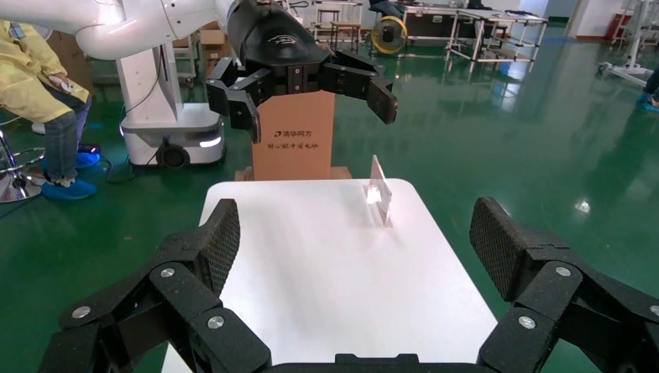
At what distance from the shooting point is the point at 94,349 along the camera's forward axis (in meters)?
0.077

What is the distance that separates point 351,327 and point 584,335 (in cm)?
57.0

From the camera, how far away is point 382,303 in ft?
2.185

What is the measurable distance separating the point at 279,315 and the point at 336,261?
0.166 meters

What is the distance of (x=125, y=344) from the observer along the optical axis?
9.0 centimetres

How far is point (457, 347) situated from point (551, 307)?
0.588 meters

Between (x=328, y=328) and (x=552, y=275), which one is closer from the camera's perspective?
(x=552, y=275)

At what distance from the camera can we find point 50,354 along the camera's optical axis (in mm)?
74

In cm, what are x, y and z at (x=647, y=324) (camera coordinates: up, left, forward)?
(-3.1, -7.2, 8.1)

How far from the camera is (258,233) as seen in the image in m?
0.830

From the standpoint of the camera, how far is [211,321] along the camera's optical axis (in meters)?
0.082

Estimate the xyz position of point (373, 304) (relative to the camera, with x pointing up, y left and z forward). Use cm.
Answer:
(-21.6, -8.1, 66.5)

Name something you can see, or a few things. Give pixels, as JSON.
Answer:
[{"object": "printed brown carton", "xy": [295, 145]}, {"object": "small clear stand", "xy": [379, 191]}]

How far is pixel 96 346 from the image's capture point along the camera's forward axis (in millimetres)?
78

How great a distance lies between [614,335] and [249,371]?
8.8cm

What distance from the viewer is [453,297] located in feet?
2.234

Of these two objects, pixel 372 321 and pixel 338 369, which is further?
pixel 372 321

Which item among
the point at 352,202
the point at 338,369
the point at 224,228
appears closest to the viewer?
the point at 338,369
